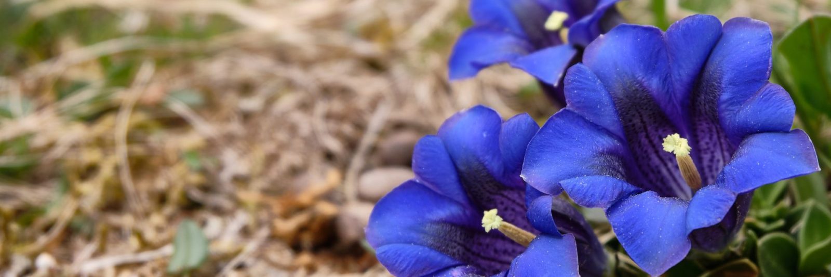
Question: Does the glossy green leaf at (188, 248) measure less than 0.02 m from side to side?
A) Yes
B) No
Answer: A) Yes

Question: Q: distance between the glossy green leaf at (188, 248) and the small pebble at (382, 181)?
A) 0.075 m
B) 0.111 m
C) 0.034 m
D) 0.050 m
Answer: D) 0.050 m

Question: Do you know how wide the blue petal at (642, 101) is?
Answer: 0.017 m

Question: What's the z-distance of the small pebble at (382, 181) from the camera?
A) 0.252 m
B) 0.412 m
Answer: A) 0.252 m

Question: whats closer to the camera the blue petal at (642, 101) or the glossy green leaf at (188, 248)
A) the blue petal
B) the glossy green leaf
Answer: A) the blue petal

